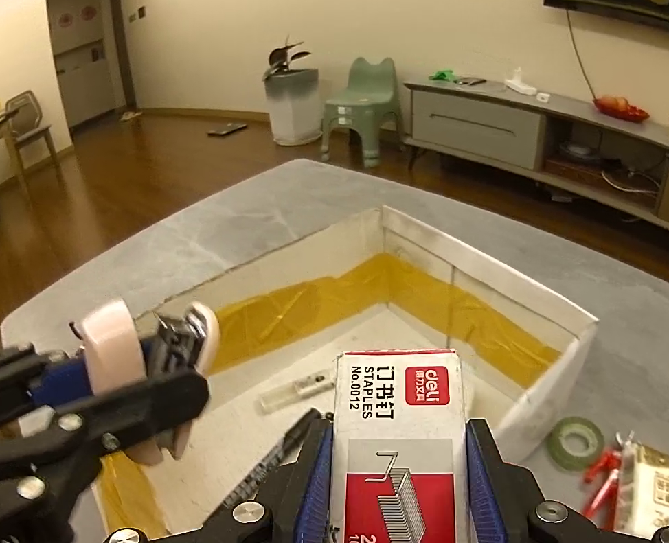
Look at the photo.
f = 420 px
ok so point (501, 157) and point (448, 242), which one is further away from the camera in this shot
Point (501, 157).
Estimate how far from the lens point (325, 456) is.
9.8 cm.
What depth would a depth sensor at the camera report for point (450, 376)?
11.4 cm.
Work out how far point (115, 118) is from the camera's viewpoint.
459.8 cm.
